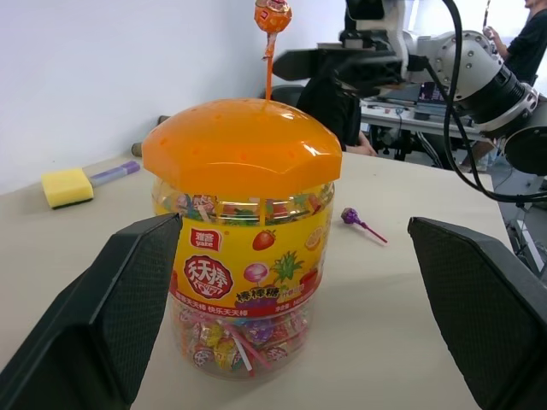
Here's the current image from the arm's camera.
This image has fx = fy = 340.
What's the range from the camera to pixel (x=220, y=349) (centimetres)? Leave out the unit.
25.2
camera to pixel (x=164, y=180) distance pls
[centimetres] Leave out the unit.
20.6
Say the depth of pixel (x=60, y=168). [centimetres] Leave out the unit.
61.9
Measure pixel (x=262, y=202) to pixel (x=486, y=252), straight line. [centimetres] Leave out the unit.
13.5
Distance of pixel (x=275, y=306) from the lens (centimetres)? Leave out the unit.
22.6
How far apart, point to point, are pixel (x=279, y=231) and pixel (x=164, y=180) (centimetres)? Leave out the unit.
7.6
